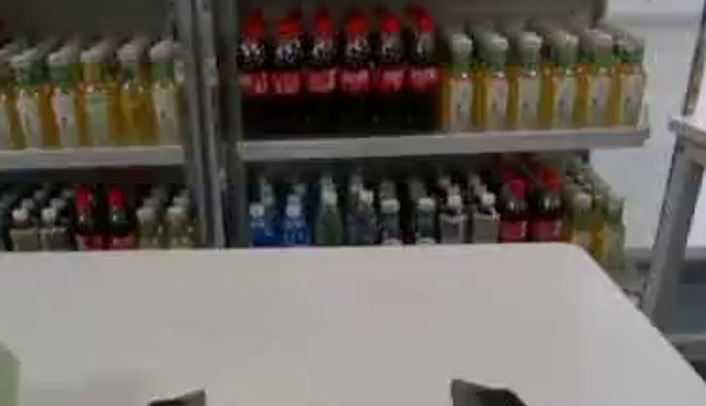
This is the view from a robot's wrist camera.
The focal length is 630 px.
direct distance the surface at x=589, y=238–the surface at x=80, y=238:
1.17m
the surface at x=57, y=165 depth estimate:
1.32m
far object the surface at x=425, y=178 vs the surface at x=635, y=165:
the surface at x=635, y=165
